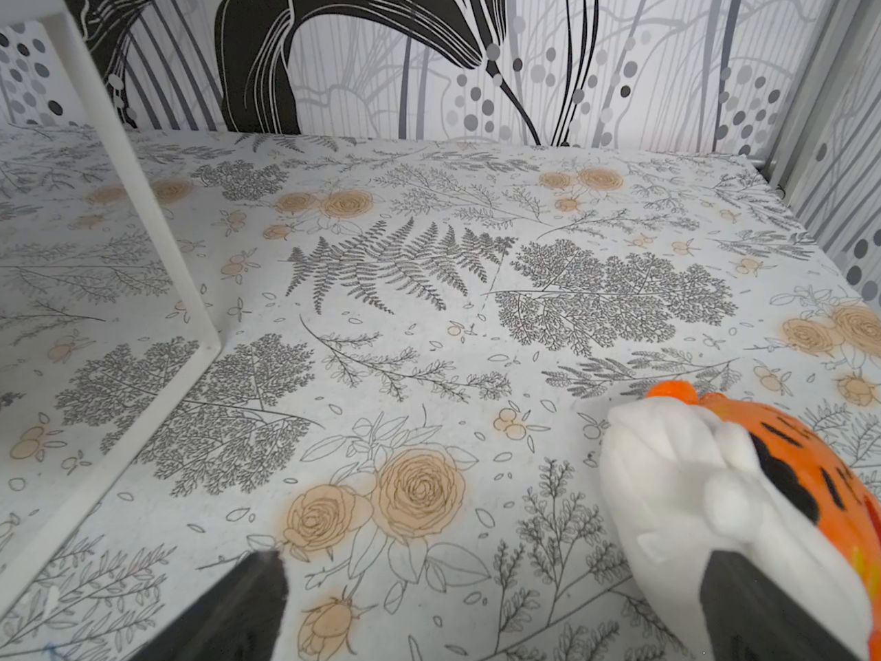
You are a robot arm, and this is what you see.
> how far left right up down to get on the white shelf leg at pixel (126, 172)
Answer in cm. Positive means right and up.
[-15.0, 5.2]
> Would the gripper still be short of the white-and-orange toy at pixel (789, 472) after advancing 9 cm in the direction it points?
Nope.
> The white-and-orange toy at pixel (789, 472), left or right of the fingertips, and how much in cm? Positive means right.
9.0
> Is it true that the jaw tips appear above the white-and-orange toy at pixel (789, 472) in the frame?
Nope.
